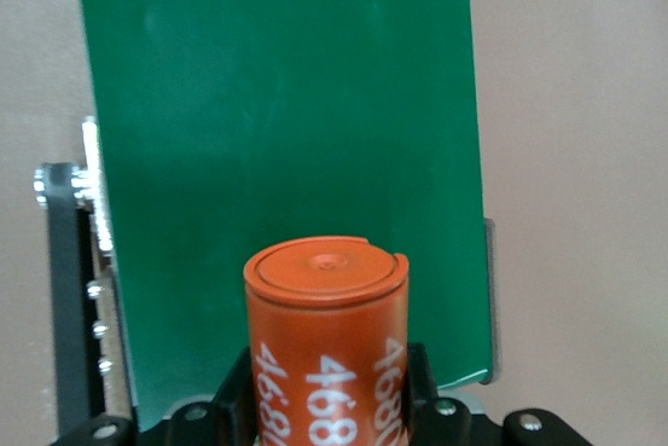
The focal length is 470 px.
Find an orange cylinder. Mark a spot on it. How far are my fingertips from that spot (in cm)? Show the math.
Where the fingertips would meet: at (334, 369), depth ≈ 16.4 cm
Orange cylinder: at (326, 296), depth ≈ 11.2 cm
Ahead = object depth - fingertip depth = 11.2 - 16.4 = -5.2 cm
Right of the fingertips ≈ 0.1 cm
Down from the fingertips ≈ -3.7 cm
Straight-line distance = √(ahead² + right² + down²) = √((-5.2)² + 0.1² + (-3.7)²) = 6.4 cm
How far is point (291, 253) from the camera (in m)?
0.14
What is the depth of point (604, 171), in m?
0.32
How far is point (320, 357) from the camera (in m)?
0.12
